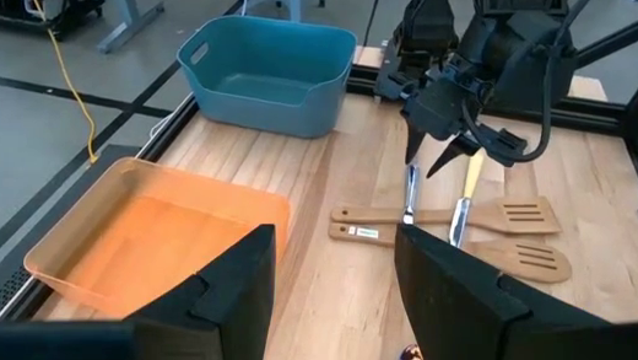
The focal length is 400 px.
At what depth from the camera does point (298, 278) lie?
1.597ft

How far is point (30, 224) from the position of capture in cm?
155.6

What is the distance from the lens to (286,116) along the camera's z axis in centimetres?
62.9

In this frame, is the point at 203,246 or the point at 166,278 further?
the point at 203,246

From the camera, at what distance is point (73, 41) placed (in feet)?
8.520

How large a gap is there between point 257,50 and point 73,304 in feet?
1.714

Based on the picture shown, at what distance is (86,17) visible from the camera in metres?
2.815

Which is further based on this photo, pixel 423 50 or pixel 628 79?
pixel 628 79

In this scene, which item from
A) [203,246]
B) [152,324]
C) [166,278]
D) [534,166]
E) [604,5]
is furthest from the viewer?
[604,5]

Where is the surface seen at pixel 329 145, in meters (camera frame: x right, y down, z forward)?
(0.016, -0.057, 0.656)

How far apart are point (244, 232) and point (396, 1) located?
2.975 meters

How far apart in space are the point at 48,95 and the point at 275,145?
215.0cm

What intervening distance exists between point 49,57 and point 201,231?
2.622 meters

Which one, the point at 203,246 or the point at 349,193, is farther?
the point at 349,193

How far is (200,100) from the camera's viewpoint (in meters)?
0.655

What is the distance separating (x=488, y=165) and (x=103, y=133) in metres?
1.907

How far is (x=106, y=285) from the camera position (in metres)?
0.468

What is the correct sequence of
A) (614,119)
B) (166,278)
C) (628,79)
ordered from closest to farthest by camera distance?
(166,278)
(614,119)
(628,79)

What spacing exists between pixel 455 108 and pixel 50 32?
293.5 centimetres

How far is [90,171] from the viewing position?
2.725ft

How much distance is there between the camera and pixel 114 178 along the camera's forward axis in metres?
0.528

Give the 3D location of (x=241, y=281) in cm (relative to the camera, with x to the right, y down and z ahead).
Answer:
(-1.4, 1.8, 7.1)

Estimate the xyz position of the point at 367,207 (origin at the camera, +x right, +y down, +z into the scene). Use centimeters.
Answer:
(6.8, 3.8, 56.9)
